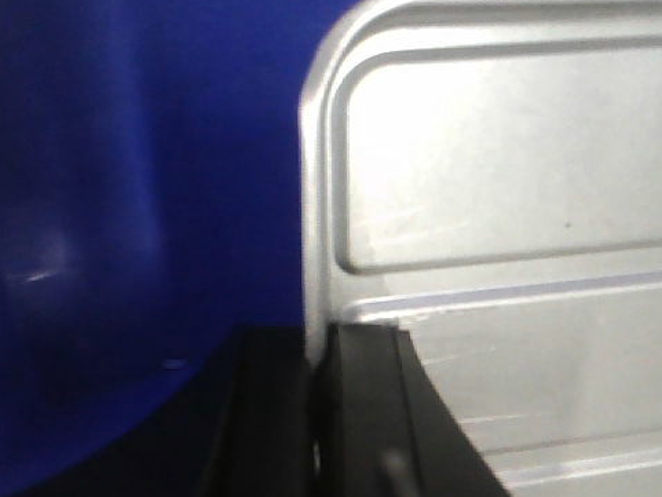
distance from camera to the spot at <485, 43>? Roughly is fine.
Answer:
About 5 in.
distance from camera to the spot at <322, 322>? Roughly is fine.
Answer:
About 5 in.
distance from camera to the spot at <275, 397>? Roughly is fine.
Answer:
About 4 in.
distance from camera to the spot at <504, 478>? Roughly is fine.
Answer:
About 6 in.
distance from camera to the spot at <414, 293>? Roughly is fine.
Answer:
About 5 in.
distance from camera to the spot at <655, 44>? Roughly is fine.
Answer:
About 5 in.
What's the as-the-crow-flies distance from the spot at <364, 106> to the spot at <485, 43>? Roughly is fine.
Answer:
About 1 in.
